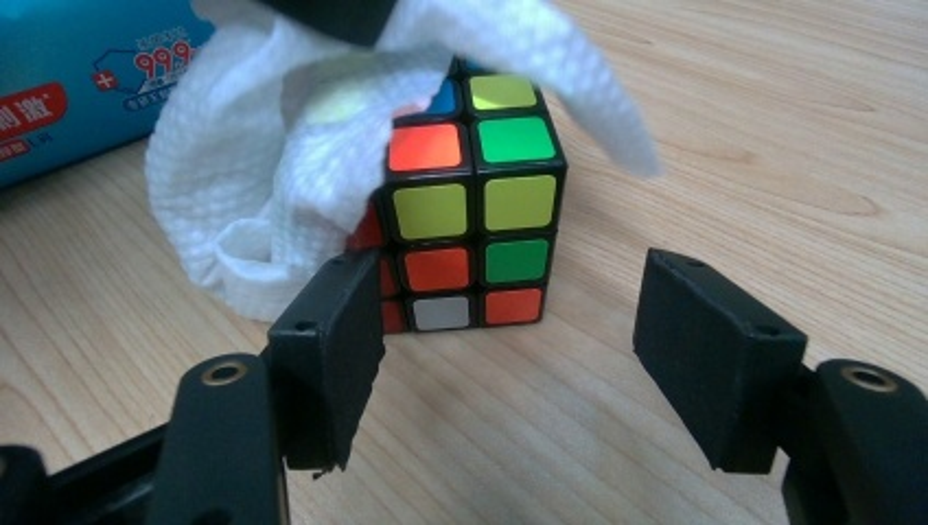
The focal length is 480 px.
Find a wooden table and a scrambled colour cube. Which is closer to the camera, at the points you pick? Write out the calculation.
Wooden table: at (767, 132), depth ≈ 18.9 cm
Scrambled colour cube: at (471, 219), depth ≈ 8.9 cm
Depths: 8.9 < 18.9
Closer: scrambled colour cube
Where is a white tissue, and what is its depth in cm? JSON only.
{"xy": [230, 187], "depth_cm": 12.0}
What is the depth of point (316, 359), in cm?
6.5
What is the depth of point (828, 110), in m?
0.196
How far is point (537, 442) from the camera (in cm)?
11.4
